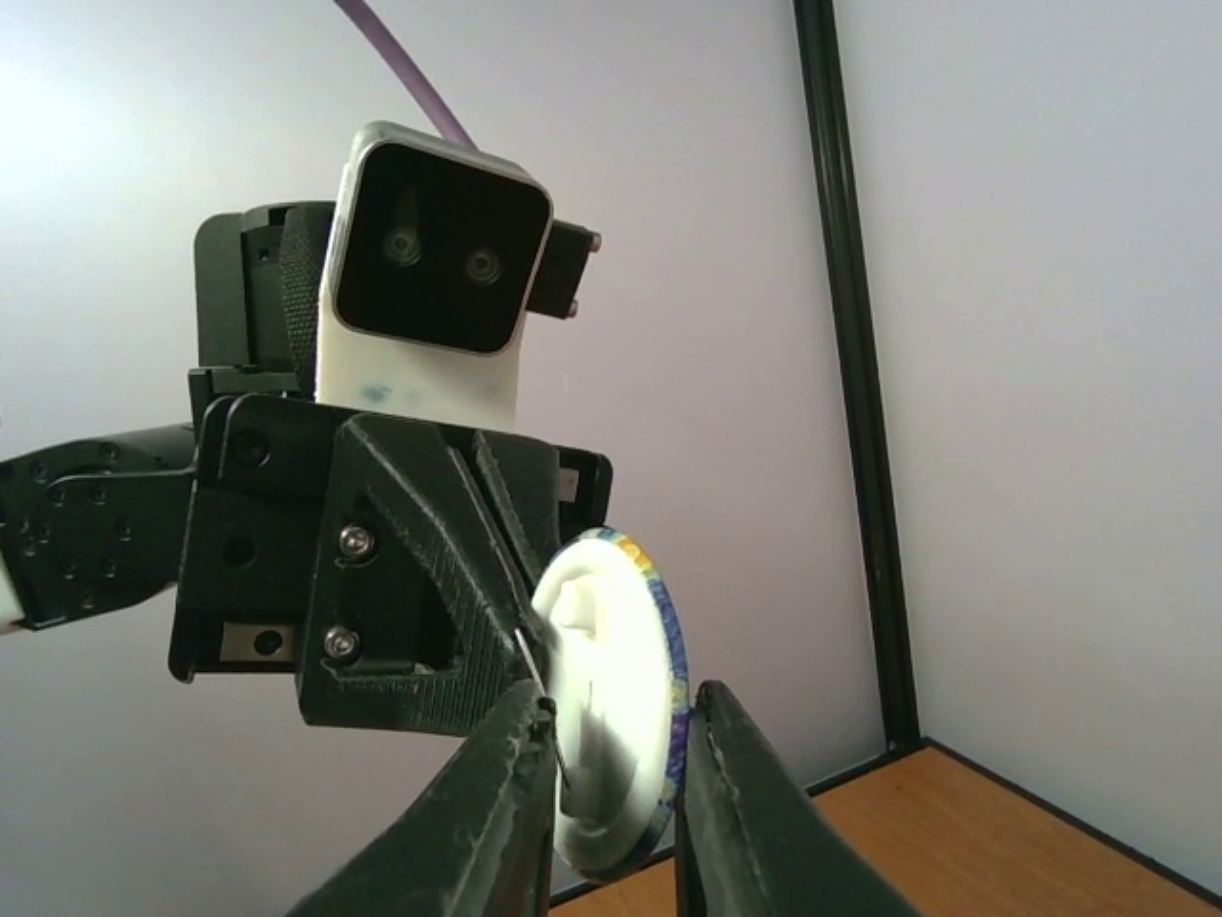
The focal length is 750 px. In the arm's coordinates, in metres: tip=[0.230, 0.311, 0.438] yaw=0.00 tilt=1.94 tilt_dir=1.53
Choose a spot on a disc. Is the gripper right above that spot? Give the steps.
Disc: pixel (615, 679)
Spot straight below the gripper: (622, 709)
Offset right in the picture ≈ 0.000 m
Offset up in the picture ≈ -0.002 m
Picture right, in the arm's axes = (cos(yaw), sin(yaw)) = (cos(0.00), sin(0.00)) = (1.000, 0.000)
Picture up, in the arm's axes = (-sin(yaw), cos(yaw)) = (0.000, 1.000)
Move = offset right * picture right + offset up * picture up = 0.000 * (1.000, 0.000) + (-0.002) * (0.000, 1.000) = (0.000, -0.002) m
Target = tip + move = (0.230, 0.311) + (0.000, -0.002) = (0.230, 0.309) m
Distance to move = sqrt(0.000^2 + (-0.002)^2) = 0.002 m
Lined up (within 0.02 m)? 0.002 < 0.02, so yes
